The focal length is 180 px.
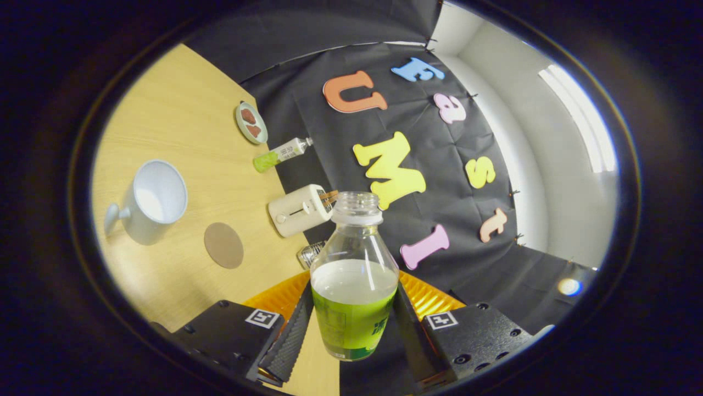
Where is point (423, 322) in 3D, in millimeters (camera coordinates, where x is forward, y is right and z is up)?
(62, 33, -69)

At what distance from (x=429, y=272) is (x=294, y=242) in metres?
0.744

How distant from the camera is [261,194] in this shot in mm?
563

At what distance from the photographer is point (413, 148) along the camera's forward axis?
81.0 cm

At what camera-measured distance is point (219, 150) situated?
0.376 meters

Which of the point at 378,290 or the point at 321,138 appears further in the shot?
the point at 321,138

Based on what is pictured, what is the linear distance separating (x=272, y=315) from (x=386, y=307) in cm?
7.5

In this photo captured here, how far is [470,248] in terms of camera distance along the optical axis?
0.884 m

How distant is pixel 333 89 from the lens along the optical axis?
0.714 meters

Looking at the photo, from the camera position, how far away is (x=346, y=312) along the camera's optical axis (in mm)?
91

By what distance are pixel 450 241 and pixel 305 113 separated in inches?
42.24

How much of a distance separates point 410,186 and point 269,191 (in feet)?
2.066

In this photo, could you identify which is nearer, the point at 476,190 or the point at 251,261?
the point at 251,261

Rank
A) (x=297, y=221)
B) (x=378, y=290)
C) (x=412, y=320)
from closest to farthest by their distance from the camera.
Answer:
(x=412, y=320)
(x=378, y=290)
(x=297, y=221)

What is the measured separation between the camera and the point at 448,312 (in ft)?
0.206

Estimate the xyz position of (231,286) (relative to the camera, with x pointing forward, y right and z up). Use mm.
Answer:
(233, -239, -186)

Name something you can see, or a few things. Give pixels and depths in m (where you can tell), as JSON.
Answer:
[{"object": "cup", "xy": [151, 201]}, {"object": "coaster", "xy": [223, 245], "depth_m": 0.282}, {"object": "bottle", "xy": [354, 275], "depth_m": 0.098}, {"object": "bench", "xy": [181, 126]}]

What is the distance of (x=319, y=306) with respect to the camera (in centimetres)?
10.0
